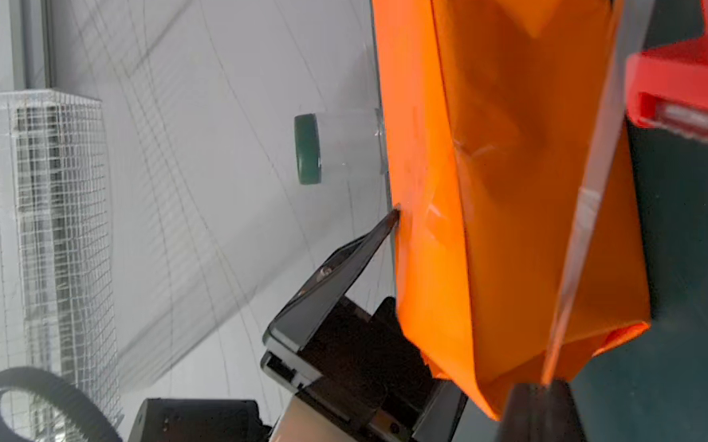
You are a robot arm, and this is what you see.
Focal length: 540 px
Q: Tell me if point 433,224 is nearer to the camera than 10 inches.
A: yes
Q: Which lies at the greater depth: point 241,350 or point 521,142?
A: point 241,350
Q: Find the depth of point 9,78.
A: 30.8 inches
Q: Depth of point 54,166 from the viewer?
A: 31.0 inches
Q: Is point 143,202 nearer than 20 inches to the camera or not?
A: no
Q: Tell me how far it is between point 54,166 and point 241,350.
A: 12.2 inches
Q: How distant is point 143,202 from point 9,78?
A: 7.7 inches
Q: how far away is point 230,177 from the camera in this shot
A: 32.5 inches
